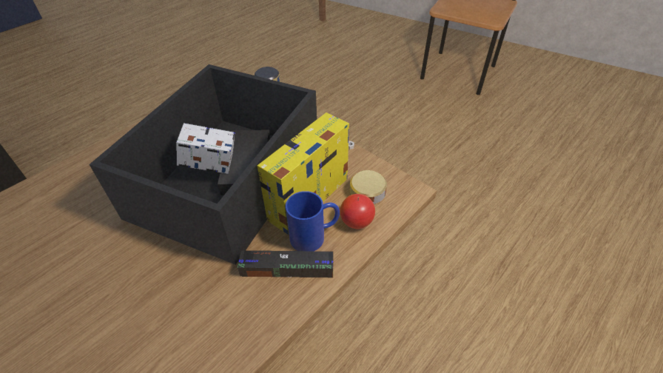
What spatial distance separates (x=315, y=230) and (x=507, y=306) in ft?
3.961

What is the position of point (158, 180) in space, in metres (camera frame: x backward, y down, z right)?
(-1.002, -0.015, -0.410)

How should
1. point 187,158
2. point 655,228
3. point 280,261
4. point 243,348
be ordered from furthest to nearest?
1. point 655,228
2. point 187,158
3. point 280,261
4. point 243,348

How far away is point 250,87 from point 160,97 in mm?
1911

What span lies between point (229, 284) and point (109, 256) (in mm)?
268

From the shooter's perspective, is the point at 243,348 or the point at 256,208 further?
the point at 256,208

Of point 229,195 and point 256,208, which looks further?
point 256,208

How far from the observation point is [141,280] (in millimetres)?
836

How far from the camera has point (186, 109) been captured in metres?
1.019

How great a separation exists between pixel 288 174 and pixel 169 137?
0.369 metres

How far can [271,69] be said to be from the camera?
1.140 meters

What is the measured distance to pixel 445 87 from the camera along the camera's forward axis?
2766 millimetres

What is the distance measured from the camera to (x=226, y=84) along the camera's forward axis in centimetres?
107.5

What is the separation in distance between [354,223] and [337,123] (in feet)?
0.699

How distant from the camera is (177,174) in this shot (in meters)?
1.036

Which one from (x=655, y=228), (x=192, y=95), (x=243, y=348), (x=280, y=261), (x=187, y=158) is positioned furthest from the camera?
(x=655, y=228)

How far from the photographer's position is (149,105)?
2647 mm

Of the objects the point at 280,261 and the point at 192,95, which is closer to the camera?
the point at 280,261

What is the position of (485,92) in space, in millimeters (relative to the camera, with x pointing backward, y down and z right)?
(-2729, -610, 993)

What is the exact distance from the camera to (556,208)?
2053 millimetres

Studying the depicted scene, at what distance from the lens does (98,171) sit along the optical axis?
82.3 cm

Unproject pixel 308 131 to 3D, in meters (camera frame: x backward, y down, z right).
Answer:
(-0.883, -0.115, -0.047)

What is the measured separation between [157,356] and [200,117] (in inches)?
23.09
